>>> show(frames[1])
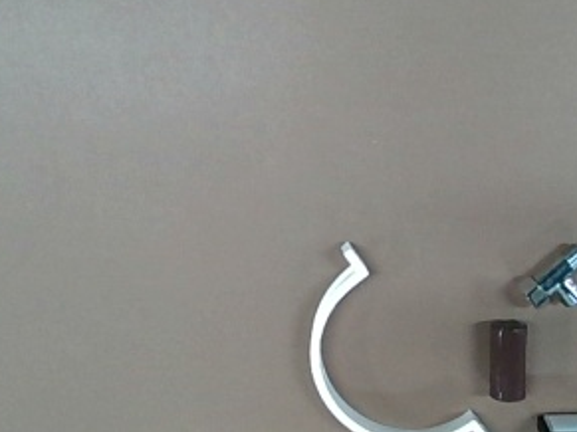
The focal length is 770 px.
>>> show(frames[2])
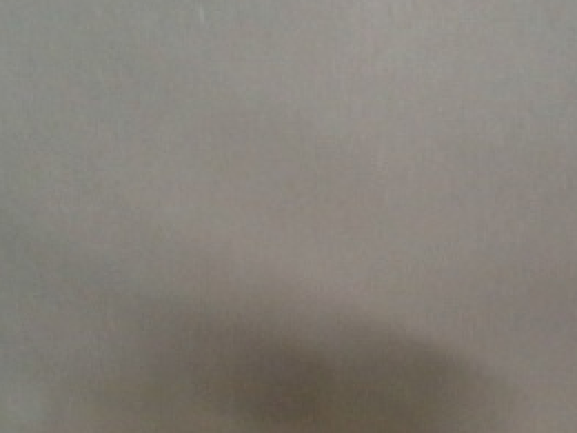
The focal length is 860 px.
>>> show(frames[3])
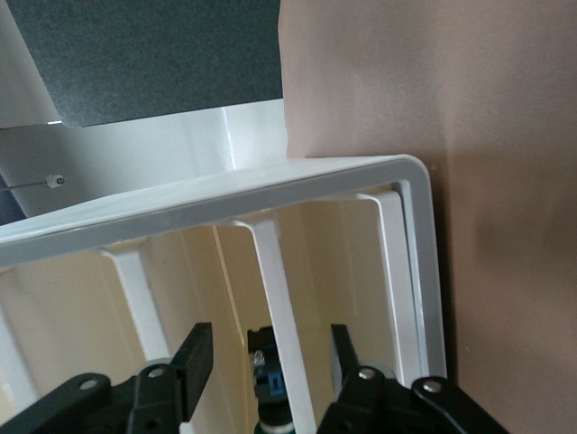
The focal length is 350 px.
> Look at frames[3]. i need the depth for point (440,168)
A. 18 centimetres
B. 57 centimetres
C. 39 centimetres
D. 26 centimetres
A
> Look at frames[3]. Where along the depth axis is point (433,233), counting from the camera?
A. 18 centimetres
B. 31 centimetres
A
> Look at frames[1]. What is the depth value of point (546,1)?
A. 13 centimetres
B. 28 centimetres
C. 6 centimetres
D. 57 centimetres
D
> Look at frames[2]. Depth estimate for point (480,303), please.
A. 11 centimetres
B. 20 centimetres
B
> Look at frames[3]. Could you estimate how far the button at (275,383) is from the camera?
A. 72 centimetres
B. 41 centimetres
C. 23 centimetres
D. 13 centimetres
C
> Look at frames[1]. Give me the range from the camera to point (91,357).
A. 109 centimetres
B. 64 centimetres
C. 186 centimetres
B
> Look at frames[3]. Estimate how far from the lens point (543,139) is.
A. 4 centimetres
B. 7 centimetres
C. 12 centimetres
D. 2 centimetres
C
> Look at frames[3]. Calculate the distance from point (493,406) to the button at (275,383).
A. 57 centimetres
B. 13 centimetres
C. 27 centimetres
B
